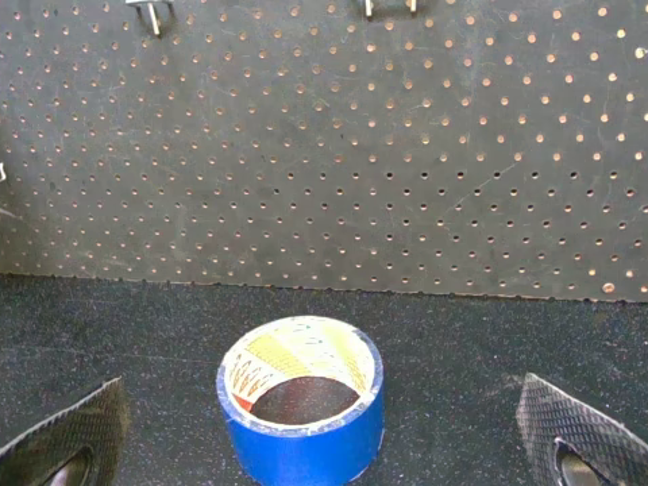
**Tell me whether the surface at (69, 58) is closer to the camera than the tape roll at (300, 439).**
no

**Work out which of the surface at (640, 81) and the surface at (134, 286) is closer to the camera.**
surface at (640, 81)

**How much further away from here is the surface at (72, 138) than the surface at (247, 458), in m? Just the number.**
0.141

